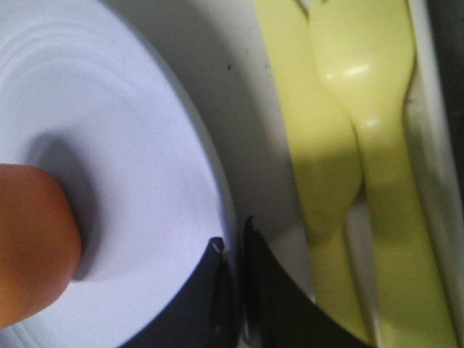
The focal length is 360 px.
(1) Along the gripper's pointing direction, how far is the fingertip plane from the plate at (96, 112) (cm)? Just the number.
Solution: 5
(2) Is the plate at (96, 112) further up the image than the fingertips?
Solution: yes
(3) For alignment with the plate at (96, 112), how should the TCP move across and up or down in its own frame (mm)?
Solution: 60 to the left; 39 up
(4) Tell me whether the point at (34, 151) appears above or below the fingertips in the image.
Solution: above
